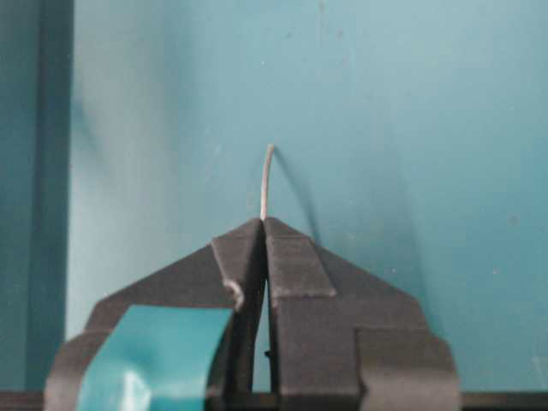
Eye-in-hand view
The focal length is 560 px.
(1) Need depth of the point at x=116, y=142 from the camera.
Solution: 21 centimetres.
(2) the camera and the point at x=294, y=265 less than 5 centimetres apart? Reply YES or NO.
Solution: NO.
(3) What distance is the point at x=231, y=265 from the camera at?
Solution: 11 centimetres.
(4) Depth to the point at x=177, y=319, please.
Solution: 8 centimetres.
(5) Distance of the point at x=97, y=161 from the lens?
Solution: 21 centimetres.
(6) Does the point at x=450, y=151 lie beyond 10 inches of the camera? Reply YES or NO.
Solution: NO.
